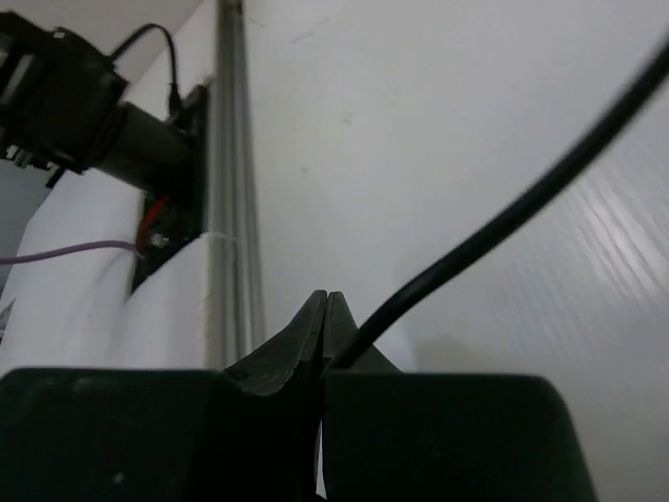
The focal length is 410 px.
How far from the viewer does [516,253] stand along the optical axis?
0.150 meters

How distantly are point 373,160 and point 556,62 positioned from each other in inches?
3.68

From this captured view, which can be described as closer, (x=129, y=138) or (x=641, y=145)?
(x=641, y=145)

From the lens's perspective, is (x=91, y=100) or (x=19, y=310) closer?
(x=91, y=100)

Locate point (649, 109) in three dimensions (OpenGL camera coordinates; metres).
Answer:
(0.104, 0.047, -0.138)

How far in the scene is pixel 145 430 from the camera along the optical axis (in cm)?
3.1

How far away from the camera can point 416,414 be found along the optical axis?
3.2cm

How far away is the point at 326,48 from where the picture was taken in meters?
0.296

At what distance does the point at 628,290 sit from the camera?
0.403 ft

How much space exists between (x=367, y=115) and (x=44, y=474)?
0.754 ft

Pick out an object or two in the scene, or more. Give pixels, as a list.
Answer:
- cable (502, 220)

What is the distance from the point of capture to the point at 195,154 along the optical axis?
0.357 m

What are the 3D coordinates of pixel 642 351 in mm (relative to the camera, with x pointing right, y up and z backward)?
(85, -30, -115)

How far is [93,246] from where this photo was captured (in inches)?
17.20

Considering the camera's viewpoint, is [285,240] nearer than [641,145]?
No

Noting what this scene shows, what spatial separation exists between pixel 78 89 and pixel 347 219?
8.40 inches

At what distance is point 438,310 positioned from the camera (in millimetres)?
162

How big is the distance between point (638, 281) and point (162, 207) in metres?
0.344
